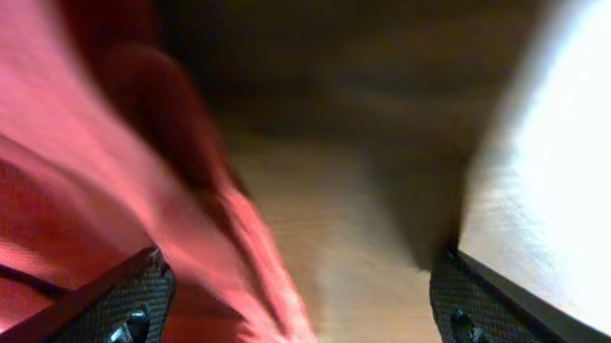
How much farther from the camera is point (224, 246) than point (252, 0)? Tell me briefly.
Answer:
Roughly 1.5 in farther from the camera.
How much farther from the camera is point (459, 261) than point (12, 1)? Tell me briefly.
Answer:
Roughly 0.8 in farther from the camera.
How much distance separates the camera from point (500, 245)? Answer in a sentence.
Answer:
Its depth is about 3.5 in.
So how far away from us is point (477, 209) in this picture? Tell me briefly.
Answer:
Estimated at 3.3 in.
